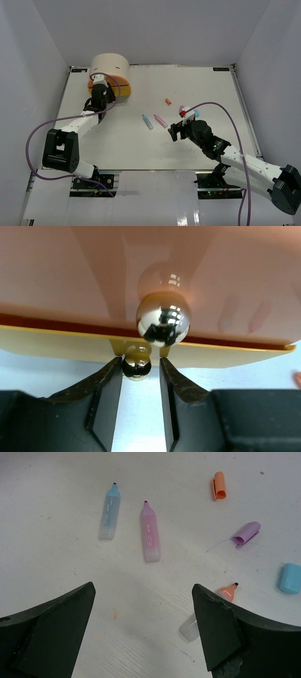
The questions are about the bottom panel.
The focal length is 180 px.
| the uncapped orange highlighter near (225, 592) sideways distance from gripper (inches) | right: 4.4 |
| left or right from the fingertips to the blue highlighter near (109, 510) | left |
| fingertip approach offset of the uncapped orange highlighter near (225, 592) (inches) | 2.1 |
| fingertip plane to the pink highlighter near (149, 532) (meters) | 0.140 |
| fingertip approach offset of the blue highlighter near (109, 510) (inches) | 6.9 |
